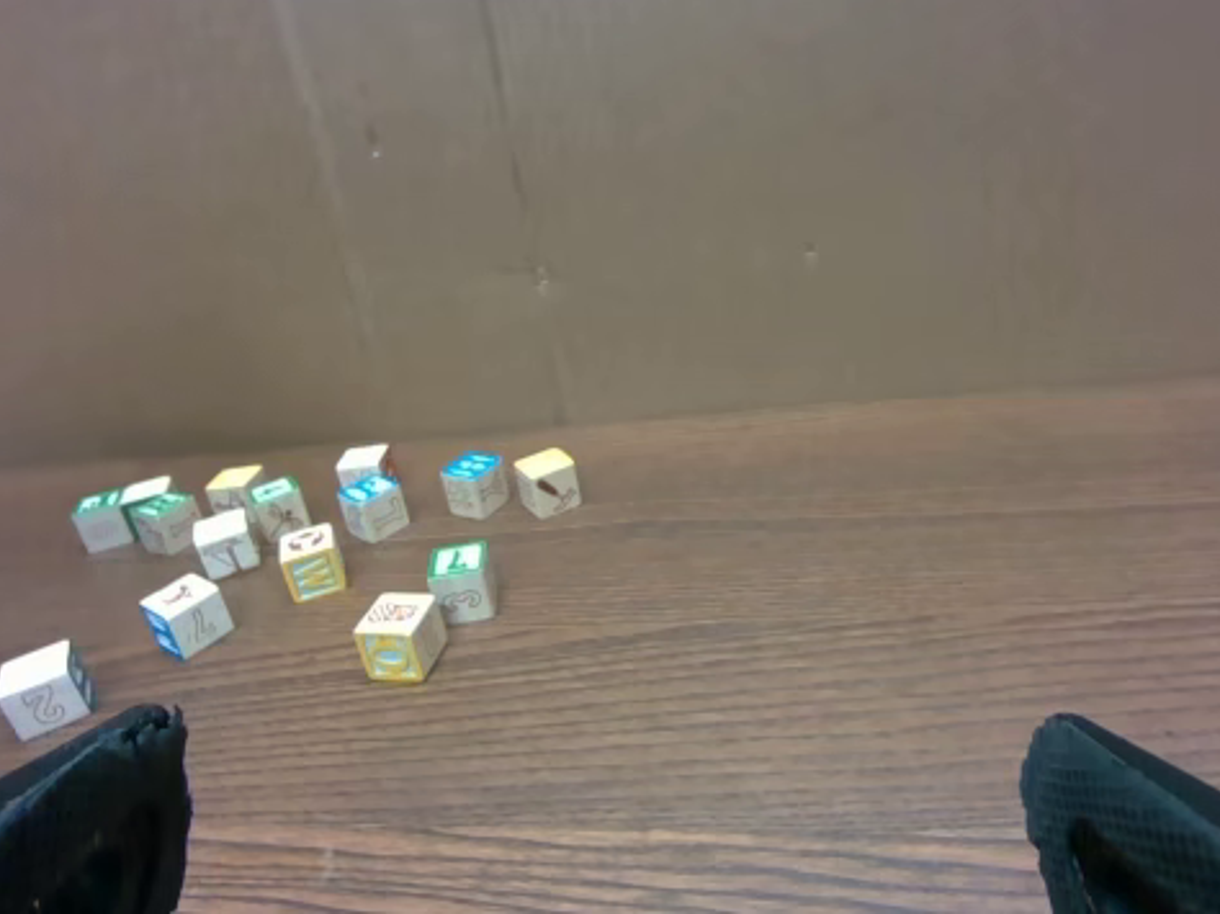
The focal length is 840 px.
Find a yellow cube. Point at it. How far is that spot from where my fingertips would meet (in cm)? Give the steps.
Where the fingertips would meet: pixel (623, 753), depth ~ 9.5 cm
Yellow cube: pixel (310, 554), depth ~ 47.1 cm
Ahead = object depth - fingertip depth = 47.1 - 9.5 = 37.6 cm
Right of the fingertips ~ -17.8 cm
Down from the fingertips ~ 2.6 cm
Straight-line distance = sqrt(ahead**2 + right**2 + down**2) = sqrt(37.6**2 + (-17.8)**2 + 2.6**2) = 41.7 cm
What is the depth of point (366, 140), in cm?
58.4
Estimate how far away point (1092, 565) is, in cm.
40.5
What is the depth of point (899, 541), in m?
0.448
